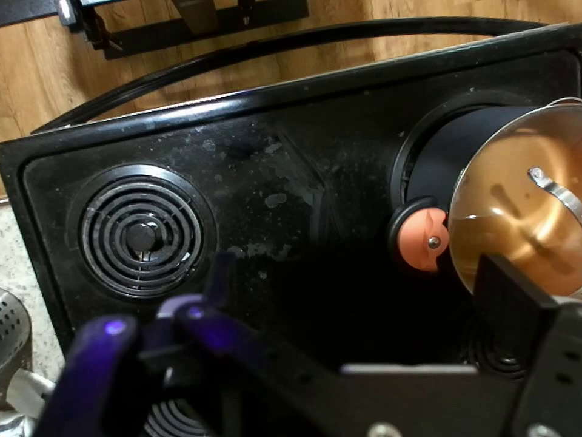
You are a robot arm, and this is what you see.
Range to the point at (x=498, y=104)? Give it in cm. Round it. 57 cm
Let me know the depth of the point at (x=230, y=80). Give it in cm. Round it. 132 cm
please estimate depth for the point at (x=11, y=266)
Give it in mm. 587 mm
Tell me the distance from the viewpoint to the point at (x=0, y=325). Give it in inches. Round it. 21 in
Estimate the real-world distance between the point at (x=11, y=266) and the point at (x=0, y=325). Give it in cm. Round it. 8 cm
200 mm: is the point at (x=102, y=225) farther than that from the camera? yes
